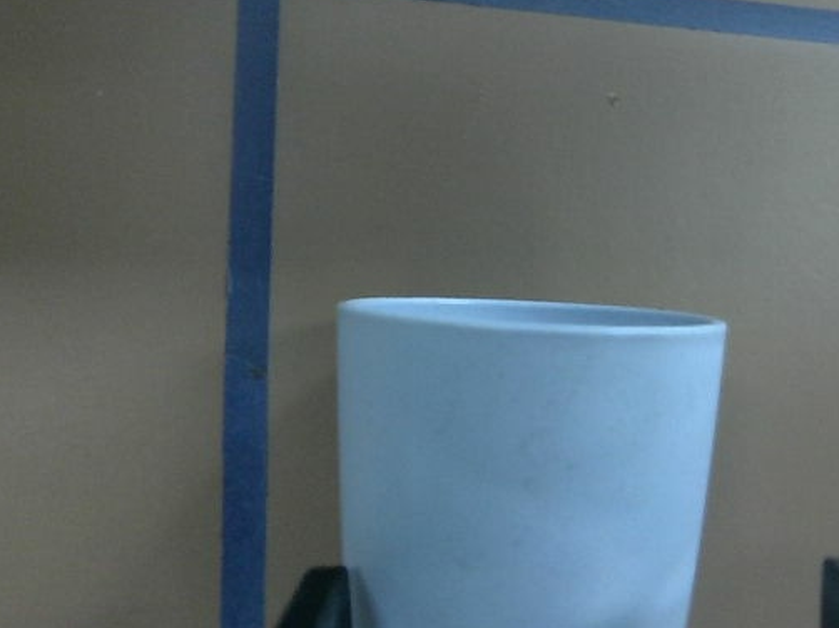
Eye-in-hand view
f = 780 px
jaw tip to the cup at <528, 440> distance ... 4.0 cm
